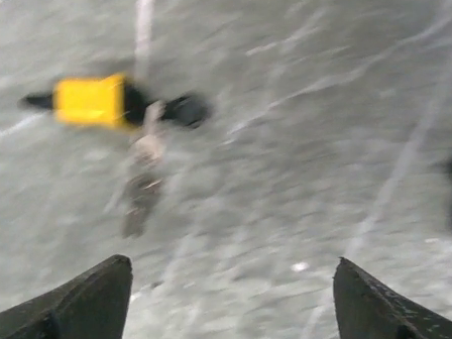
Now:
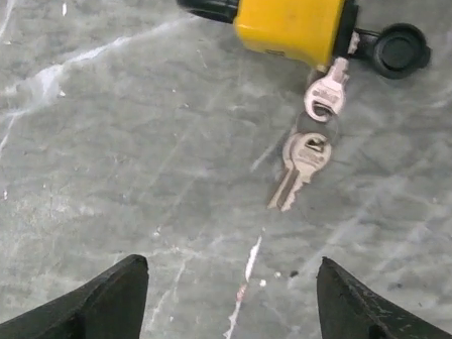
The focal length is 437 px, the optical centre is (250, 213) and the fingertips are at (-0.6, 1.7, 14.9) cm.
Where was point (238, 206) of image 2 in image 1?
[103, 239]
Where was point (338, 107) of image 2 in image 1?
[158, 156]
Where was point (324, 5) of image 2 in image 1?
[111, 93]
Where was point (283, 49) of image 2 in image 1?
[95, 124]
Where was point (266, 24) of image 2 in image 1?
[81, 111]
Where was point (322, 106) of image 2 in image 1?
[147, 157]
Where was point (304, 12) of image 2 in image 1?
[100, 99]
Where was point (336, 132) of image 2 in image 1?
[161, 173]
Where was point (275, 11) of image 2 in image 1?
[83, 102]
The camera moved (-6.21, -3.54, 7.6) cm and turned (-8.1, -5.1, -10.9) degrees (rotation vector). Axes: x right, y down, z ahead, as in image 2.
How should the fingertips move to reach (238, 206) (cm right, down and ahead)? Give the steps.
Same point in image 1: (103, 239)
Lens distortion: small
With the camera's turn undone = (103, 239) rotated by (8.1, 5.1, 10.9) degrees = (148, 153)
Shift in x = 148 - 238 = -90 px
Pixels from centre = 148 - 250 = -102 px
Depth = (focal length * move right - pixels from centre * move ahead) / shift = (437 * (-6.21) - (-102) * 7.6) / (-90) = (-2713.77 - (-775.2)) / (-90) = -1938.57 / (-90) = 21.5 cm
Right of the camera = (x - centre x) * depth / focal length = (238 - 250) * 21.5 / 437 = -0.6 cm
Down from the camera = (y - centre y) * depth / focal length = (206 - 213) * 21.5 / 437 = -0.3 cm
Offset = (right, down, depth) - fingertips = (-0.6, -0.3, 21.5) - (-0.6, 1.7, 14.9) = (0.0, -2.0, 6.6) cm
Between the fingers? no
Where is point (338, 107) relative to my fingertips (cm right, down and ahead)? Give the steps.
Same point in image 1: (158, 156)
Lens distortion: small
With the camera's turn undone = (158, 156) rotated by (8.1, 5.1, 10.9) degrees = (214, 80)
Shift in x = 214 - 338 = -124 px
Pixels from centre = 214 - 250 = -36 px
Depth = (focal length * move right - pixels from centre * move ahead) / shift = (437 * (-6.21) - (-36) * 7.6) / (-124) = (-2713.77 - (-273.6)) / (-124) = -2440.17 / (-124) = 19.7 cm
Right of the camera = (x - centre x) * depth / focal length = (338 - 250) * 19.7 / 437 = 4.0 cm
Down from the camera = (y - centre y) * depth / focal length = (107 - 213) * 19.7 / 437 = -4.8 cm
Offset = (right, down, depth) - fingertips = (4.0, -4.8, 19.7) - (-0.6, 1.7, 14.9) = (4.6, -6.5, 4.8) cm
Between the fingers? no
